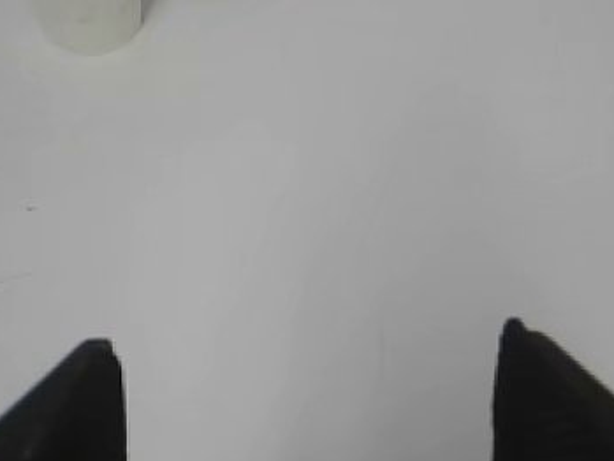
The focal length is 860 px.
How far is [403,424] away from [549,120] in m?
0.179

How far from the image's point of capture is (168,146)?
42.2cm

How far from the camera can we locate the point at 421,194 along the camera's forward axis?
0.406 meters

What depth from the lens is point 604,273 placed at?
38.3 cm

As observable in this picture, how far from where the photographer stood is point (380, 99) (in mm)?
439

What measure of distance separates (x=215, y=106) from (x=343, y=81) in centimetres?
6.8

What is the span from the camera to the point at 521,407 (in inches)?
4.39

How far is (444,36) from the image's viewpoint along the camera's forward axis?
1.522 ft

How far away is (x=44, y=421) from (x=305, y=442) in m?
0.256

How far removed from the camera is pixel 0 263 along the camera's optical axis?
385 millimetres

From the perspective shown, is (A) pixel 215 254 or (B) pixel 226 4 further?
(B) pixel 226 4

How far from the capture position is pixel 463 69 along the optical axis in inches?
17.72

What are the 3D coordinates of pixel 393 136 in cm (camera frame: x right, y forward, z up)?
(4.3, 42.5, 4.7)

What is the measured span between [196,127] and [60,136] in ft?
0.216

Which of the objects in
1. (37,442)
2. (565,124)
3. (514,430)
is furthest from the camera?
(565,124)

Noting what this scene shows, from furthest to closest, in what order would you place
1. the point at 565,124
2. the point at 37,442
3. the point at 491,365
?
1. the point at 565,124
2. the point at 491,365
3. the point at 37,442

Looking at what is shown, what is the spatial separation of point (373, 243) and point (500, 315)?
0.210ft

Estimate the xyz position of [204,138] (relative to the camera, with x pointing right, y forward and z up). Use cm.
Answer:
(-5.0, 42.4, 4.6)

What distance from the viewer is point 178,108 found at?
1.428 feet

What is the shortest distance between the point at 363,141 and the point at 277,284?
3.57 inches

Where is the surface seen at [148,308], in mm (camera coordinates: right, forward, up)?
(-68, 373, -34)

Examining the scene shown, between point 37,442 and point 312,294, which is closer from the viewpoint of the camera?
point 37,442

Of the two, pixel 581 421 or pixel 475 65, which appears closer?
pixel 581 421
